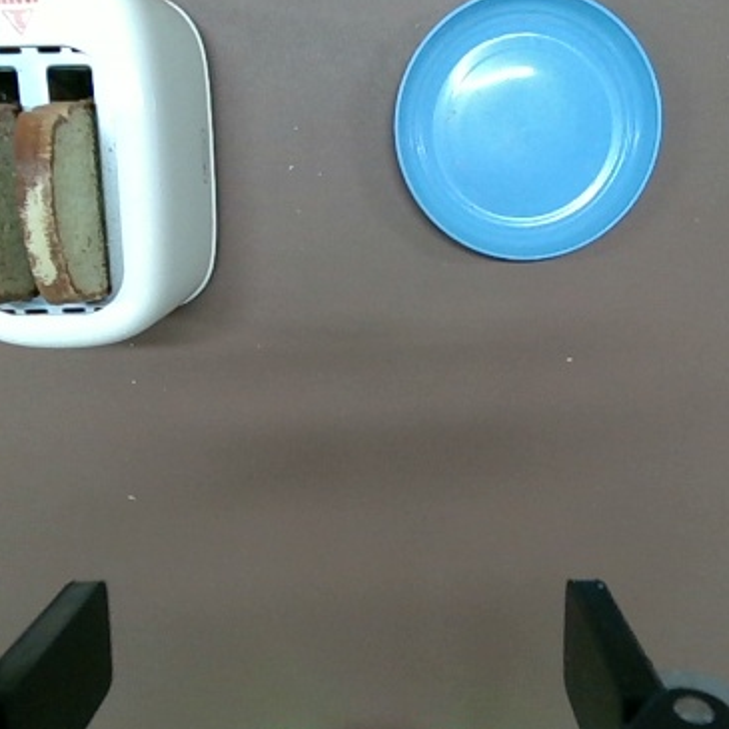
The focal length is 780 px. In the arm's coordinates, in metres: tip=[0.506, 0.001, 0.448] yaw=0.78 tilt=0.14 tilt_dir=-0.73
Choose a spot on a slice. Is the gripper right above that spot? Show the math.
Slice: pixel (54, 136)
Where the gripper would land: (369, 254)
Offset right in the image ≈ -0.148 m
Offset up in the image ≈ 0.096 m
Image right, in the arm's axes = (cos(yaw), sin(yaw)) = (cos(0.78), sin(0.78)) = (0.711, 0.703)
Image up, in the arm's axes = (-sin(yaw), cos(yaw)) = (-0.703, 0.711)
Move = offset right × image right + offset up × image up = -0.148 × (0.711, 0.703) + 0.096 × (-0.703, 0.711) = (-0.173, -0.036) m
New position = tip + move = (0.506, 0.001) + (-0.173, -0.036) = (0.333, -0.035) m
Length of the move = √((-0.173)² + (-0.036)²) = 0.177 m
Lined up (within 0.02 m)? 0.177 ≥ 0.02, so no
